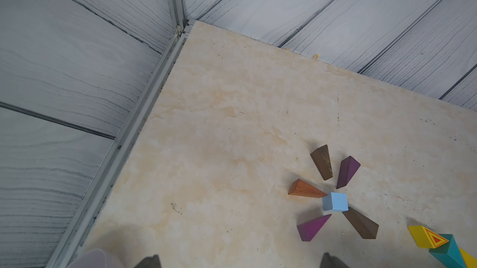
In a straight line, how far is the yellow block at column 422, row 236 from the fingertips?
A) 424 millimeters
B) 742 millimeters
A
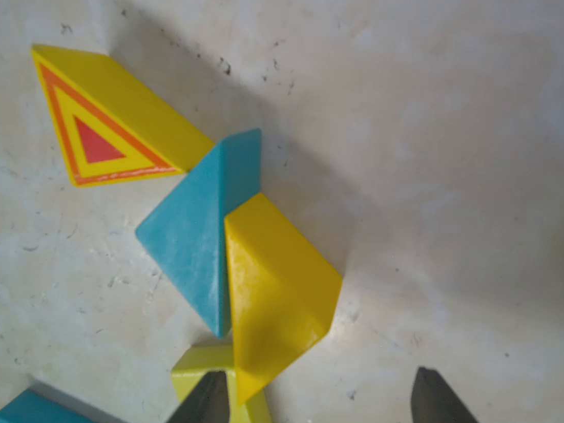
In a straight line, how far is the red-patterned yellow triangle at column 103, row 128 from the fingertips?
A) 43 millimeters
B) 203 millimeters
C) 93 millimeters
C
